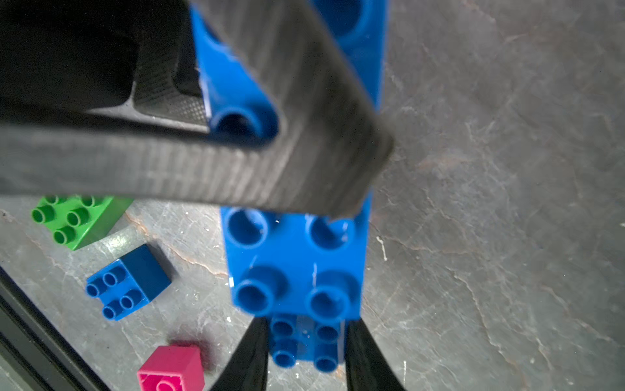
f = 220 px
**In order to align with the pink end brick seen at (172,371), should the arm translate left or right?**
Left, as far as I can tell.

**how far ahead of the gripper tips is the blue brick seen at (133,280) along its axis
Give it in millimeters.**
Roughly 34 millimeters ahead of the tips.

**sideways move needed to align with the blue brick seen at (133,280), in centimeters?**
My estimate is 10.6 centimeters to the left.

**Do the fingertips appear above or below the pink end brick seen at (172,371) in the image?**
The fingertips appear above the pink end brick seen at (172,371) in the image.

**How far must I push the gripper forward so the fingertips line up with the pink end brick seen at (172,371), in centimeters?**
1.5 centimeters or so.

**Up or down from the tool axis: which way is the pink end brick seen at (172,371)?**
Move down.

